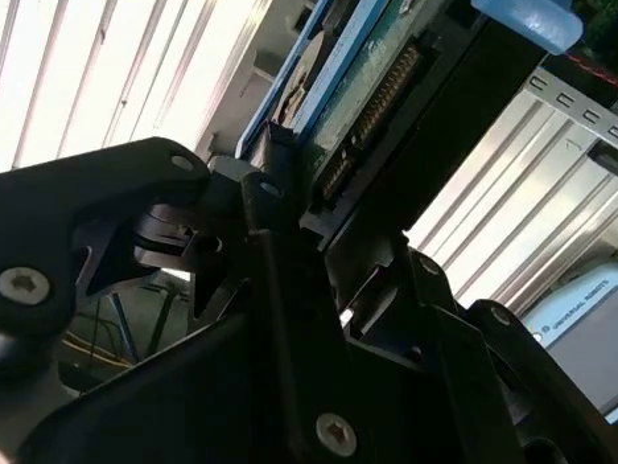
Checking: how far is the point at (79, 103) from my camera right now? Round it. Tell me briefly. -> Somewhere near 20 inches.
Which is the closer of the two, the point at (263, 40) or the point at (489, 376)? Tell me briefly. -> the point at (489, 376)
Which object lies further away from the lens, the point at (71, 409) or the point at (50, 208)? Answer in a sentence. -> My answer is the point at (50, 208).
depth check: the point at (71, 242) vs the point at (353, 48), which is farther
Answer in a sentence. -> My answer is the point at (353, 48).
The point at (50, 208) is how far from the point at (489, 376)? Round it. Tell me briefly. -> Approximately 3 inches.
How far off is the point at (263, 40) from the point at (71, 242)? Round it. Tell me briefly. -> 17 inches or so.
